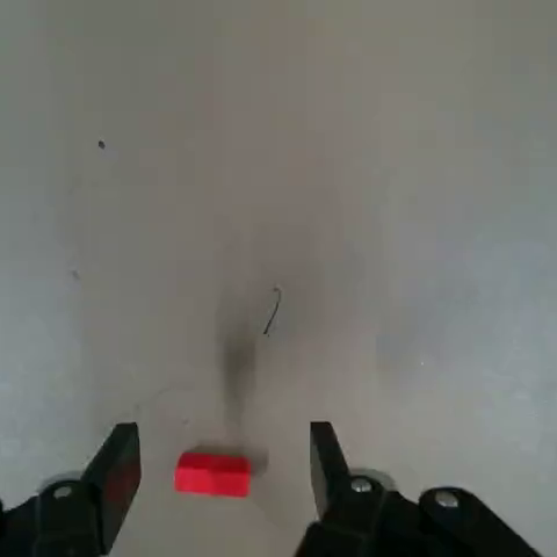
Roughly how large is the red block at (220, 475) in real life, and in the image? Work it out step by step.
Physical size ≈ 3.2 cm
Endpoints: (176, 471), (250, 478)
Apparent size = √((250 - 176)² + (478 - 471)²) = 74 px
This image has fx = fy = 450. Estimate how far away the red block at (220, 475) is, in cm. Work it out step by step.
Depth = focal length · physical size / apparent size = 450 · 3.2 / 74 = 19.5 cm
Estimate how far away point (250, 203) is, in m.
0.18
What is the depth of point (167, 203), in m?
0.18
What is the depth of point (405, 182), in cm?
17.5
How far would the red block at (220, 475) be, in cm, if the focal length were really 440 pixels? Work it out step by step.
Depth = focal length · physical size / apparent size = 440 · 3.2 / 74 = 19.0 cm
